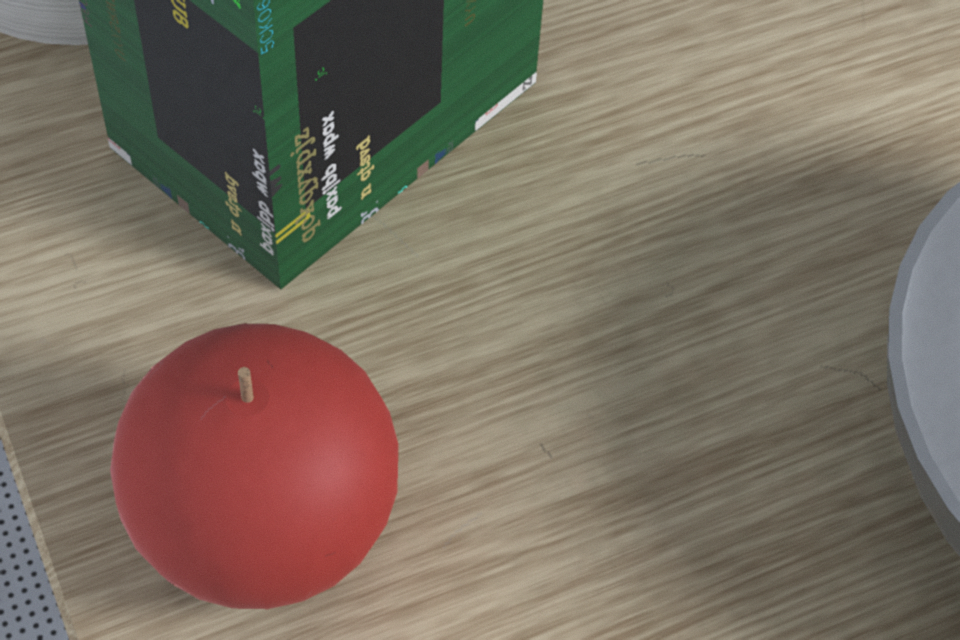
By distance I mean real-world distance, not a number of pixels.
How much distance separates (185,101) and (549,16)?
0.133 metres

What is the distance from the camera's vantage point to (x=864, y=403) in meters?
0.454

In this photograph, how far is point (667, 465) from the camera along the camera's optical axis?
1.451 ft

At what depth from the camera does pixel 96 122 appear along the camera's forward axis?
0.495 m

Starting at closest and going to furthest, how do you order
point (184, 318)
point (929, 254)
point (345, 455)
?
point (345, 455) → point (929, 254) → point (184, 318)

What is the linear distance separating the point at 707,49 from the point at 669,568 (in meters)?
0.166

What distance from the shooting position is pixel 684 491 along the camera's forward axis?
43.9 centimetres

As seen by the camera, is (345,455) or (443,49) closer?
(345,455)

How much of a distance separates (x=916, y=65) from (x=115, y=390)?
0.803 feet

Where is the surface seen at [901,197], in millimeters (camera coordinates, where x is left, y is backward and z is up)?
(-115, -491, 33)

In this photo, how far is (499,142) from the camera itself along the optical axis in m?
0.496

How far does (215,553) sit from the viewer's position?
0.378 metres

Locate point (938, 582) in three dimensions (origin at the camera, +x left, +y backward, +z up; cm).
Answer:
(-10.9, -42.8, -6.2)

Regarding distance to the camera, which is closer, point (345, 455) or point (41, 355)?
point (345, 455)

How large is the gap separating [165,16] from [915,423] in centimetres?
19.1

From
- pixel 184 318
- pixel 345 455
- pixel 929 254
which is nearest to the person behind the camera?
pixel 345 455

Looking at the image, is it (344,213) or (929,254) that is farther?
(344,213)

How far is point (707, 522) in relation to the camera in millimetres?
434

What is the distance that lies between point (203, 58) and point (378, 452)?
0.100 m

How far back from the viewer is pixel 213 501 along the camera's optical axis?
0.374 metres

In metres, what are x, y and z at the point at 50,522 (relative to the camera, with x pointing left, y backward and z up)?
(0.102, -0.427, -0.048)

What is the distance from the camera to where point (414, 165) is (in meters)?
0.481

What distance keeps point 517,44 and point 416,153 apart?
0.041 metres
